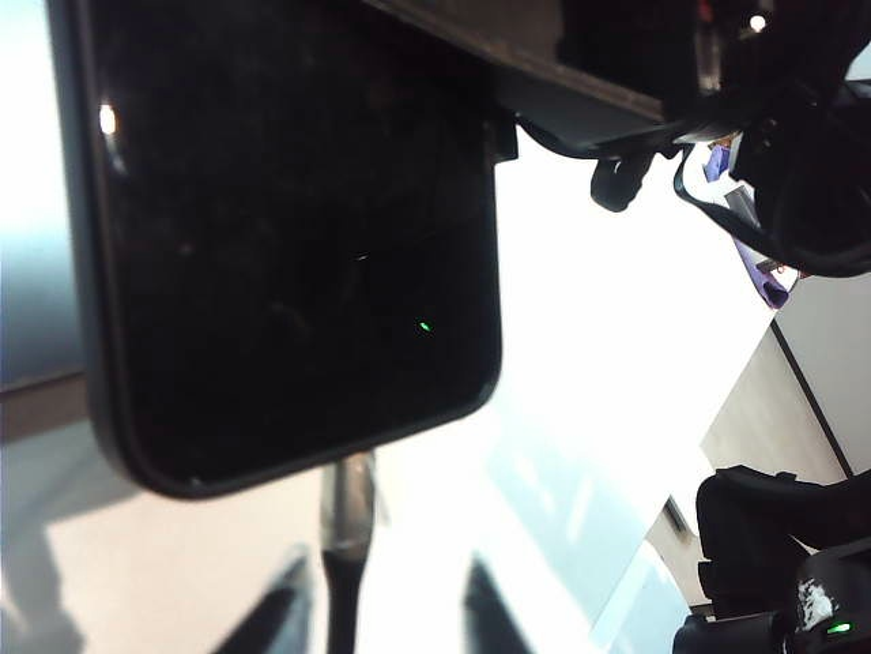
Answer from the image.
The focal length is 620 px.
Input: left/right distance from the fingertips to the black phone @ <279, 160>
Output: left 1.7cm
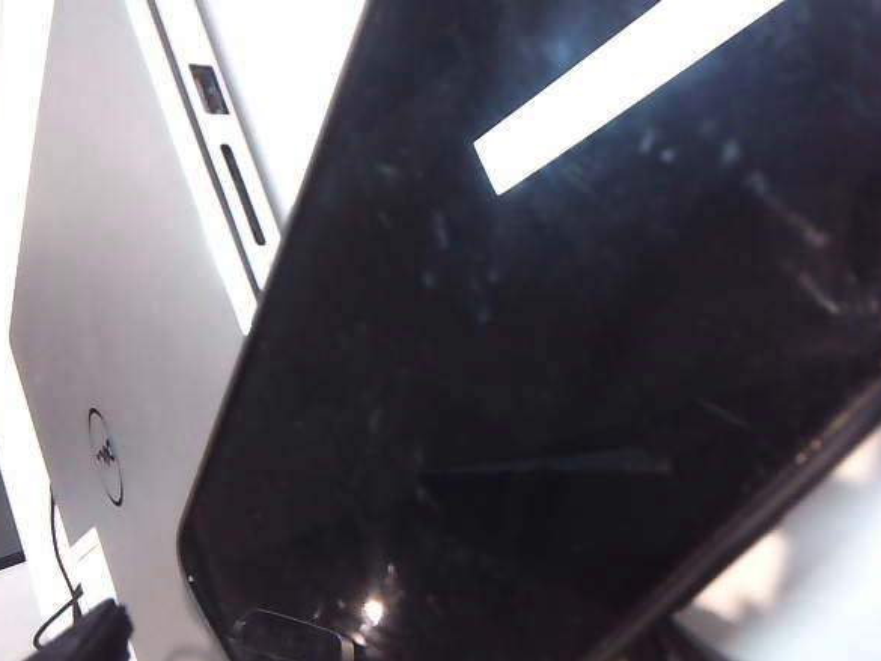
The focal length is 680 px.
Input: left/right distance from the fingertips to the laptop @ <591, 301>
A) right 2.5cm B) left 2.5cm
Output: A
